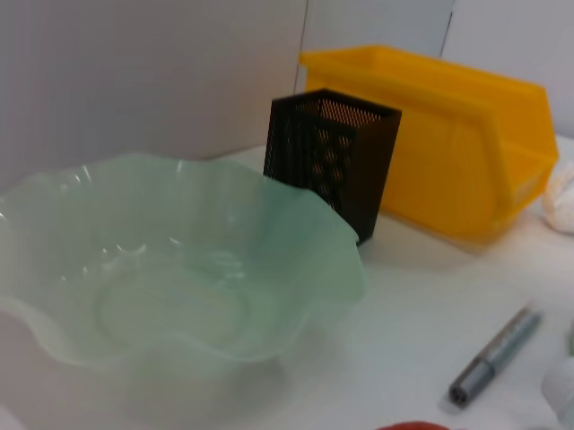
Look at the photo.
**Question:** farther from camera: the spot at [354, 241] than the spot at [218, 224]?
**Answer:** No.

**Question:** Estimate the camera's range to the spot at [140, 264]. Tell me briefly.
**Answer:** The spot at [140, 264] is at a depth of 0.375 meters.

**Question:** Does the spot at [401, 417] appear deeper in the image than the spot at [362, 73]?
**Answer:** No.

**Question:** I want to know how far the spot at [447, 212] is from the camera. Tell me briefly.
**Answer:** The range from the camera to the spot at [447, 212] is 0.468 meters.

